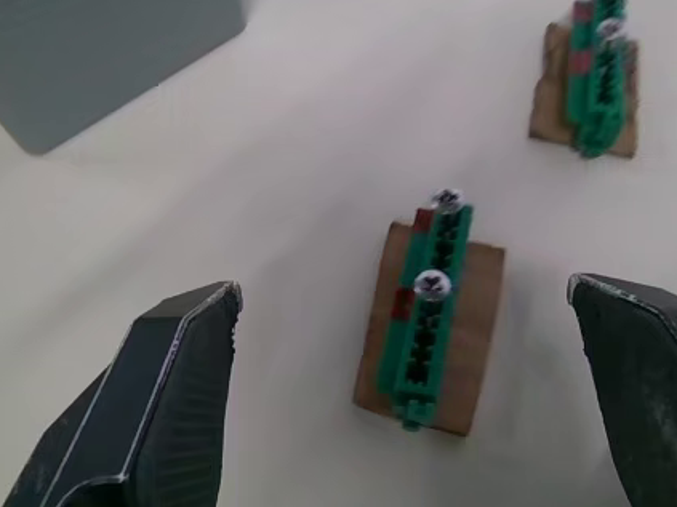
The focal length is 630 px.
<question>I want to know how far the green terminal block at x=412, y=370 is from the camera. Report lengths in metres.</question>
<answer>Approximately 0.119 m</answer>
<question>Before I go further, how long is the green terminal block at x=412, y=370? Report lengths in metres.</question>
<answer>Approximately 0.048 m</answer>
